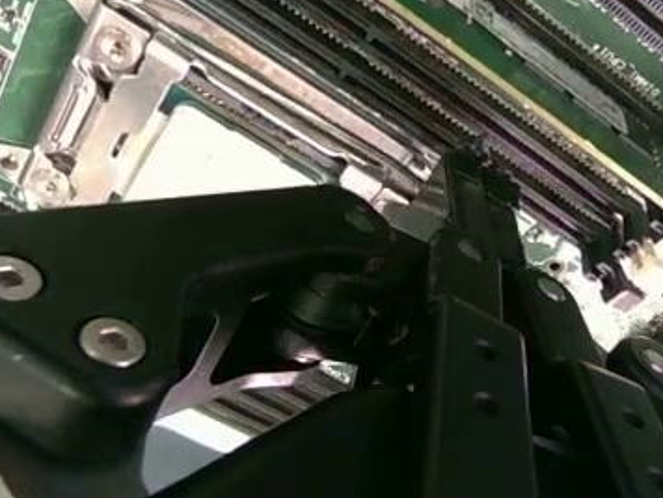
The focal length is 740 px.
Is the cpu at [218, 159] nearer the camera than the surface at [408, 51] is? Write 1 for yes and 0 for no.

0

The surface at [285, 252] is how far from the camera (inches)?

roughly 3.9 in

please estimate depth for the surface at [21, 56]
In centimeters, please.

roughly 17.2 cm

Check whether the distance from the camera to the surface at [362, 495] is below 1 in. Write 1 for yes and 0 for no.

0

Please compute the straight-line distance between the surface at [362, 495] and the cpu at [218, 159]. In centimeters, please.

roughly 11.2 cm

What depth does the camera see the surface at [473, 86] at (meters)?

roughly 0.152 m

